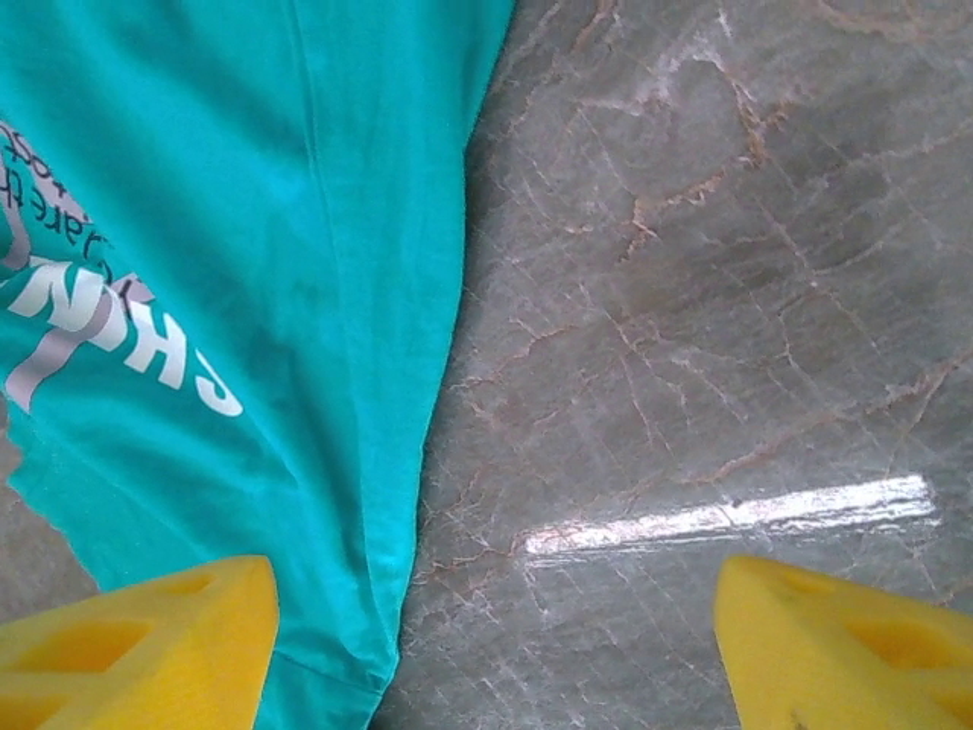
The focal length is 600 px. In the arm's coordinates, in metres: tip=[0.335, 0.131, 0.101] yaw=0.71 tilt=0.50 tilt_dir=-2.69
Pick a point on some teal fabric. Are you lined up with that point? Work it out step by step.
Teal fabric: pixel (231, 265)
Going straight down, the gripper lands at: (637, 402)
Gap right in the picture ≈ -0.140 m
Gap up in the picture ≈ 0.028 m
Picture right, in the arm's axes = (cos(yaw), sin(yaw)) = (cos(0.71), sin(0.71)) = (0.758, 0.652)
Picture up, in the arm's axes = (-sin(yaw), cos(yaw)) = (-0.652, 0.758)
Move = gap right × picture right + gap up × picture up = -0.140 × (0.758, 0.652) + 0.028 × (-0.652, 0.758) = (-0.124, -0.070) m
Target = tip + move = (0.335, 0.131) + (-0.124, -0.070) = (0.211, 0.061) m
Length of the move = √((-0.124)² + (-0.070)²) = 0.142 m
Lined up (within 0.02 m)? 0.142 ≥ 0.02, so no
